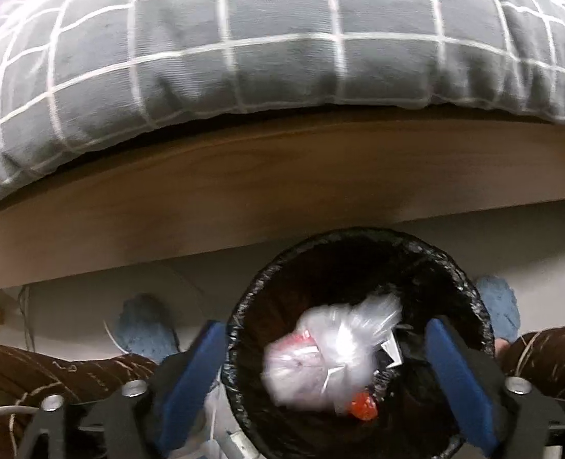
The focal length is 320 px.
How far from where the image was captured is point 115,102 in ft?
0.419

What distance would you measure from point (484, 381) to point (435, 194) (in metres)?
0.250

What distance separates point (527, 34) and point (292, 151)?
17.0cm

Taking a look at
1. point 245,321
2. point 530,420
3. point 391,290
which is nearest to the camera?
point 530,420

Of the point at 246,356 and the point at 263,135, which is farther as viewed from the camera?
the point at 246,356

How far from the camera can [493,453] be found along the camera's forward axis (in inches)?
1.90

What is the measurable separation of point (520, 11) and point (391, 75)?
0.105 metres

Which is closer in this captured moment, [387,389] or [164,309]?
[387,389]

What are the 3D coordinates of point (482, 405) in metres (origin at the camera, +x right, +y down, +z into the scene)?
(0.050, 0.045, 0.060)

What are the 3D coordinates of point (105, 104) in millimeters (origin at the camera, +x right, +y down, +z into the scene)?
(-87, -60, 127)

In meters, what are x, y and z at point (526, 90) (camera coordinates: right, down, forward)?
(0.141, -0.087, 0.135)

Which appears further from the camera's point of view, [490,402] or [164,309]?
[164,309]

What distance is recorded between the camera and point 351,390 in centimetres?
42.5

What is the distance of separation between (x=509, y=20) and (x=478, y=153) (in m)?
0.125

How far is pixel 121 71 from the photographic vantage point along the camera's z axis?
0.121 metres

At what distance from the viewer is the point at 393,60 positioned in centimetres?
12.4

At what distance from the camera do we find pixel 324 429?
0.352 metres

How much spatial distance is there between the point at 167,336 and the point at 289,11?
1.743 feet

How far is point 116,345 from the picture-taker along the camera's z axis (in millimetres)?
540

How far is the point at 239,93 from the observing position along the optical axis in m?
0.137

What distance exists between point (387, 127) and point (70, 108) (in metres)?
0.185

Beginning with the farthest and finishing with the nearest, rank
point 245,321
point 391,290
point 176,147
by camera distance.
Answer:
point 391,290
point 245,321
point 176,147

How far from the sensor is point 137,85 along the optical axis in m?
0.126
